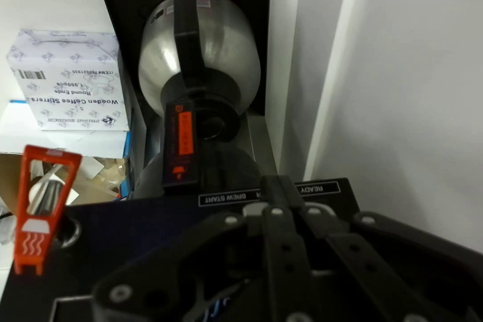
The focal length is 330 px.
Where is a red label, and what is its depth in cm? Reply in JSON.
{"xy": [186, 135], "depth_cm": 23.6}
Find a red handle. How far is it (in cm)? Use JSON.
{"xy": [35, 230], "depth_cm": 15.8}
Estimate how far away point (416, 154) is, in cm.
25.3
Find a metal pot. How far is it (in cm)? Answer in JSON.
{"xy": [226, 34], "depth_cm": 40.4}
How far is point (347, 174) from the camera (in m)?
0.396
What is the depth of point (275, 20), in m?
0.491
